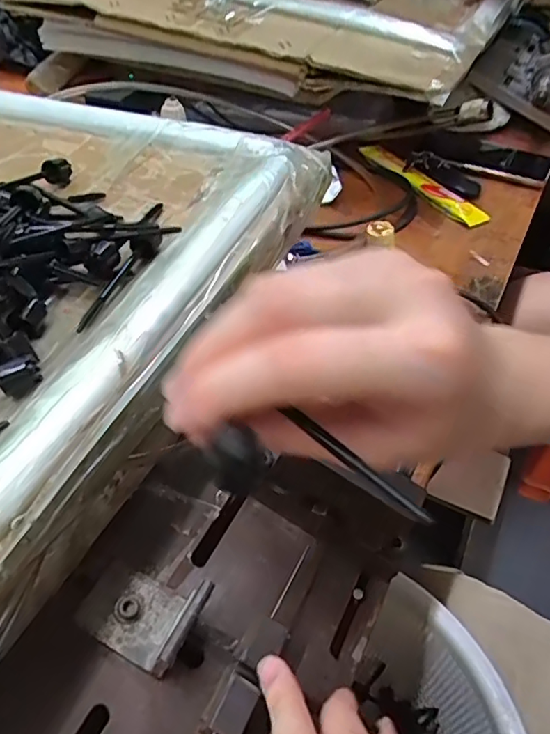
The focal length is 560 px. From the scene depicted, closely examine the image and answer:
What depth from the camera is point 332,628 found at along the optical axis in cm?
29.6

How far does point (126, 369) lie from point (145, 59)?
65.9cm

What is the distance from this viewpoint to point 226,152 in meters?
0.406

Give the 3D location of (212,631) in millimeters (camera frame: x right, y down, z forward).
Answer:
(-31, 130, 275)

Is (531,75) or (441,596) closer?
(441,596)

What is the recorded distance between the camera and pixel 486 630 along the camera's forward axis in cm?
48.9

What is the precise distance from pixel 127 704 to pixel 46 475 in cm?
11.7

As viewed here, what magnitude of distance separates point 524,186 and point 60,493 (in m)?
0.638

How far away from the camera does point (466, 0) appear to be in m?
0.707

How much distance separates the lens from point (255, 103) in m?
0.719

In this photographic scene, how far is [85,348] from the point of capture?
0.255m

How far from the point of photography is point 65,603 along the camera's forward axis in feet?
0.855

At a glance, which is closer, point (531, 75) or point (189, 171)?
point (189, 171)

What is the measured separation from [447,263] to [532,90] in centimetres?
34.1

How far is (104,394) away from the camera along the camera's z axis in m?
0.239

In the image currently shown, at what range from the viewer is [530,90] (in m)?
0.726

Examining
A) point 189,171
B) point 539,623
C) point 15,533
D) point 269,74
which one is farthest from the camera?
point 269,74

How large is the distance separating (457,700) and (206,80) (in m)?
0.757

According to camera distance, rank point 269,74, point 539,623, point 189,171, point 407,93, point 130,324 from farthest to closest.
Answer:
point 269,74 → point 407,93 → point 539,623 → point 189,171 → point 130,324

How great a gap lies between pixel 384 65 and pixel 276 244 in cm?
37.8

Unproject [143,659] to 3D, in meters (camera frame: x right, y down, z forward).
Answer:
(-0.060, 0.134, 0.257)

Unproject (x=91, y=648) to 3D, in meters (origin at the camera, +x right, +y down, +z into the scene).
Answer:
(-0.084, 0.129, 0.256)

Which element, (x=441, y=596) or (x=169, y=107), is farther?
(x=169, y=107)
